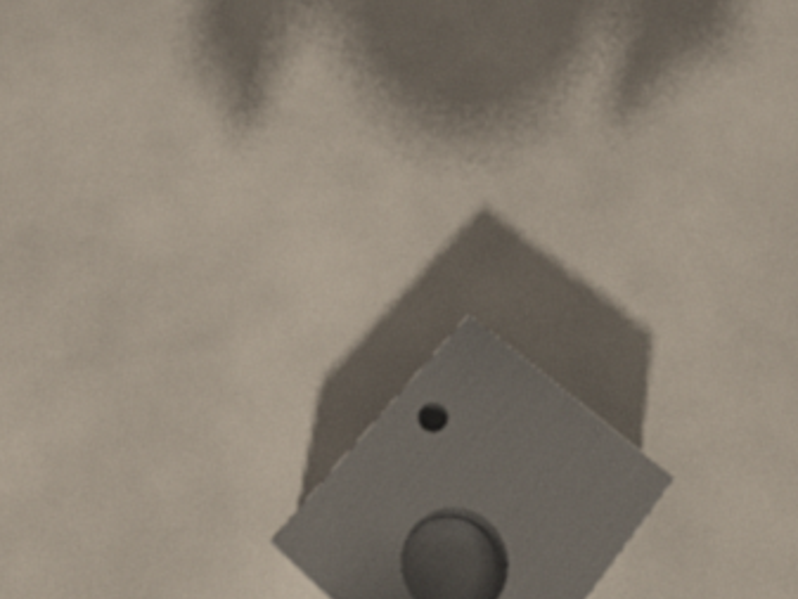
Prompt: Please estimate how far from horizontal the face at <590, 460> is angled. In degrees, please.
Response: 0

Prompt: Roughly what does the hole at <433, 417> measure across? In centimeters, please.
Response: 0.7

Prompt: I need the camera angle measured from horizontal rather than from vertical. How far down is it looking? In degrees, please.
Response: 71

